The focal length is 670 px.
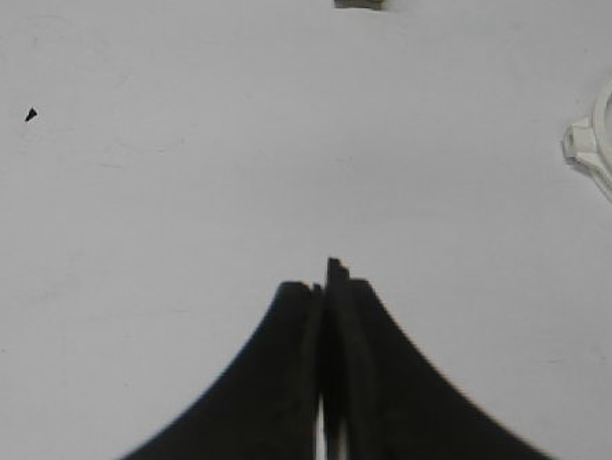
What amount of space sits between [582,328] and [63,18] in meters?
0.350

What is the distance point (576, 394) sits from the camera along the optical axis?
1.044ft

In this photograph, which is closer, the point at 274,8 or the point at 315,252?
the point at 315,252

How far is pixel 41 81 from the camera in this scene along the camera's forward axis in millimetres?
394

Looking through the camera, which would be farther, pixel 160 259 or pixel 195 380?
pixel 160 259

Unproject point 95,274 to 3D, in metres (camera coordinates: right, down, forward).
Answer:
(-0.102, 0.021, 0.335)

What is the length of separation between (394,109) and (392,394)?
0.333 m

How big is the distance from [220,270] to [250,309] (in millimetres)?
26

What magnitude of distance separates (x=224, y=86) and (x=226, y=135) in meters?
0.038

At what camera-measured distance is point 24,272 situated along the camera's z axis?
13.15 inches

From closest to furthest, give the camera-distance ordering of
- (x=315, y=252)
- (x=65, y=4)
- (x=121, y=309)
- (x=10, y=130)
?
1. (x=121, y=309)
2. (x=315, y=252)
3. (x=10, y=130)
4. (x=65, y=4)

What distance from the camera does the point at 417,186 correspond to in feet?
1.221

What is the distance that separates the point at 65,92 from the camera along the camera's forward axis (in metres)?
0.391

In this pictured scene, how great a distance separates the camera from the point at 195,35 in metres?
0.421

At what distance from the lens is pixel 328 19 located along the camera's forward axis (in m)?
0.435

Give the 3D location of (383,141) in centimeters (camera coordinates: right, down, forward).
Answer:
(4.5, -5.1, 38.7)

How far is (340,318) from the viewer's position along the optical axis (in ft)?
0.353

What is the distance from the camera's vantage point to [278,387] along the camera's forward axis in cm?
8.5

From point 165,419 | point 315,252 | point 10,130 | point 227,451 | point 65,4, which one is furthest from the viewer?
point 65,4

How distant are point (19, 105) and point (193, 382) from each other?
192mm

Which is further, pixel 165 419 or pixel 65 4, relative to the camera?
pixel 65 4

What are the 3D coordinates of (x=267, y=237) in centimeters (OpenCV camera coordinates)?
(-2.0, 0.4, 35.1)

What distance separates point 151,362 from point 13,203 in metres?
0.116
